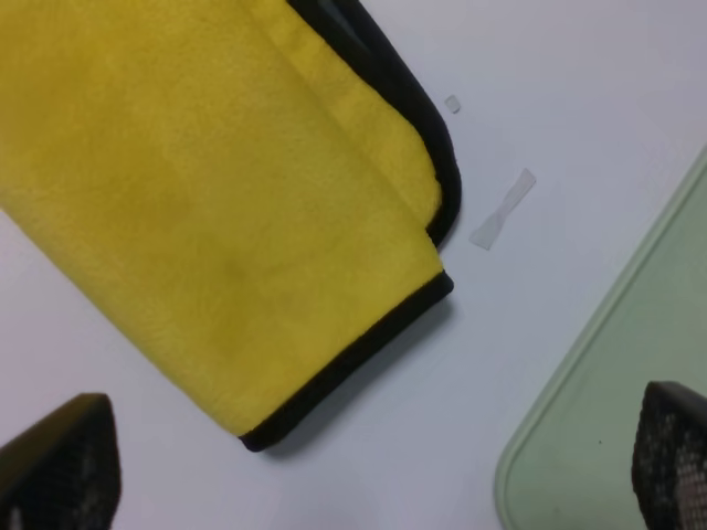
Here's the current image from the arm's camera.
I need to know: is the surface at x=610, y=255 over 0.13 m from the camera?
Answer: yes
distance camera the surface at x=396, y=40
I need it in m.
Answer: 0.291 m
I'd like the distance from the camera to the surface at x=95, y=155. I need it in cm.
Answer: 25.1 cm
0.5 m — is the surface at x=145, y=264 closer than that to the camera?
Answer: yes
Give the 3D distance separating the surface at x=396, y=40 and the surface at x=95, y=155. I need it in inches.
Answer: 5.2 in
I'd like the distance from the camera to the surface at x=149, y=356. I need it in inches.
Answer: 10.0 in
